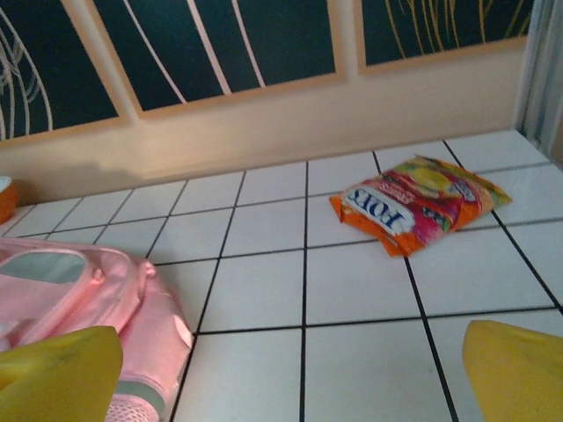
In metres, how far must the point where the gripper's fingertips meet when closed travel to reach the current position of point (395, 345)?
0.21

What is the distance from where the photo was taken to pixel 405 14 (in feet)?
1.47

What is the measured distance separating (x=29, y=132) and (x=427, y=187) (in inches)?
24.98

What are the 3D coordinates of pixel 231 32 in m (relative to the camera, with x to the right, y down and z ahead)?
(-0.068, -0.251, 0.475)

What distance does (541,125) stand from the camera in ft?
1.57

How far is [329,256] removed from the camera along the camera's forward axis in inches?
14.33

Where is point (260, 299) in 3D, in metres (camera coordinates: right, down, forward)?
(-0.020, 0.082, 0.337)

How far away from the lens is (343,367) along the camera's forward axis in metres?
0.26

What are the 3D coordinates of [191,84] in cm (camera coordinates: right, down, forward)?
(-13.6, -19.6, 52.2)

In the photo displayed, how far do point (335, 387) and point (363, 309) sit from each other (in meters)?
0.07

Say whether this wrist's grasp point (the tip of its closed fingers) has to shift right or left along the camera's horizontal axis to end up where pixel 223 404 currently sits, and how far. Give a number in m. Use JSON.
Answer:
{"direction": "left", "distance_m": 0.045}

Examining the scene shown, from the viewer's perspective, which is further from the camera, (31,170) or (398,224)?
(31,170)

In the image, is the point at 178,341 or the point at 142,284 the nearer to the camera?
the point at 178,341

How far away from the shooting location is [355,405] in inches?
9.47

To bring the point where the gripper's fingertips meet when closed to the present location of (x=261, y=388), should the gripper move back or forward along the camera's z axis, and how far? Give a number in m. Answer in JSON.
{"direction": "forward", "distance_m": 0.172}

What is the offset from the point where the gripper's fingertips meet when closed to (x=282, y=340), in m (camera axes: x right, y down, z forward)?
(-0.001, 0.073, 0.202)

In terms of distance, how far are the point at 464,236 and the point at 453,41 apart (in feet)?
0.93

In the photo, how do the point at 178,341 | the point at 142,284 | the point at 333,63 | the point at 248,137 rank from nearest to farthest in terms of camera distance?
the point at 178,341
the point at 142,284
the point at 333,63
the point at 248,137

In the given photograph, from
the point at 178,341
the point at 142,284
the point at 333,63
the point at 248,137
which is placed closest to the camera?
the point at 178,341

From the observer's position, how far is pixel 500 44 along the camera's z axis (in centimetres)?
46.0

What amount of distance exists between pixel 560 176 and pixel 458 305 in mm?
228

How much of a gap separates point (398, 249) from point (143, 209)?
380mm

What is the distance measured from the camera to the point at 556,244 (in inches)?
12.29

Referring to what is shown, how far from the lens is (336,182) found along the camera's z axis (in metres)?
0.47

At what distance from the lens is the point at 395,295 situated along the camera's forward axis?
306 millimetres

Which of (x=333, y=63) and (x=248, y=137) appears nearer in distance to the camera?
(x=333, y=63)

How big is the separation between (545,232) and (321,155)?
1.069 ft
